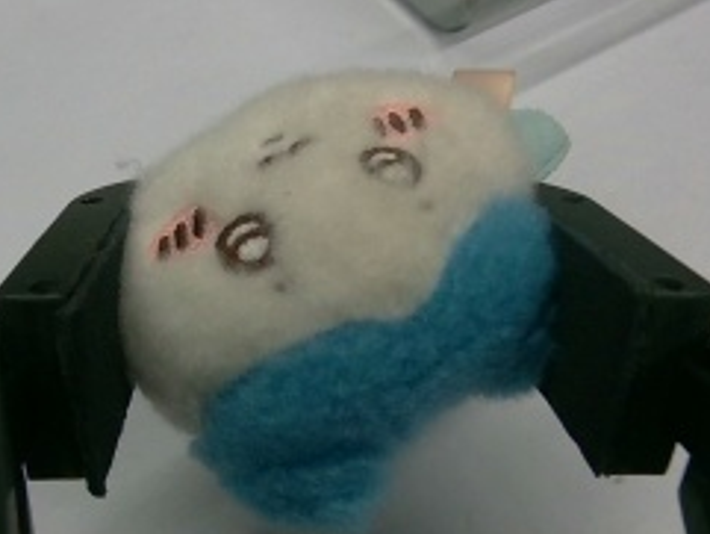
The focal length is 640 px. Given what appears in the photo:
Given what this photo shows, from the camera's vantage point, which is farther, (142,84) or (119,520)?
(142,84)

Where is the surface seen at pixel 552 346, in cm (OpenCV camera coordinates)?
(2.4, 1.0, 8.2)

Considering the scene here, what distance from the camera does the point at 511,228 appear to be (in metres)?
0.076

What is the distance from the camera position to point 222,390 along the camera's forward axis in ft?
0.229

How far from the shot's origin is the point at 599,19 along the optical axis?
0.671ft

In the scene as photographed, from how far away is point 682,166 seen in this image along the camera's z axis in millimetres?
175

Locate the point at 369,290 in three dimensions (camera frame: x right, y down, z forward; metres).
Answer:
(0.001, 0.002, 0.069)

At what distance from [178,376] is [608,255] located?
5.0 centimetres

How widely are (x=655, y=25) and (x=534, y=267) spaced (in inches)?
6.39

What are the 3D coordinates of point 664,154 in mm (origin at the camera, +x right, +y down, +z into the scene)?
(80, -29, 177)

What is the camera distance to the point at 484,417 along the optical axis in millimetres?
139

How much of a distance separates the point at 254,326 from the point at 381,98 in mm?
32

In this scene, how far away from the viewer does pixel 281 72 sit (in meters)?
0.191

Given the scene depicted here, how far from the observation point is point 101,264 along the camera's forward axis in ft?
0.230

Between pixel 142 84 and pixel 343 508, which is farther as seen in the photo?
pixel 142 84

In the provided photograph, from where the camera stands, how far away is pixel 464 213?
0.073 metres

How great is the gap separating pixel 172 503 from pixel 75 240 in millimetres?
74

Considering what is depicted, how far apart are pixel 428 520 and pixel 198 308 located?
0.261 feet

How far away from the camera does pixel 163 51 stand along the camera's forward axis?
0.638ft

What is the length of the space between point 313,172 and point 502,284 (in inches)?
0.97

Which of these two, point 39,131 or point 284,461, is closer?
point 284,461

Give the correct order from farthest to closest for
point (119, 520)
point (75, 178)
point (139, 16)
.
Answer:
point (139, 16)
point (75, 178)
point (119, 520)

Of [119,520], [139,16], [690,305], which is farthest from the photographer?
[139,16]
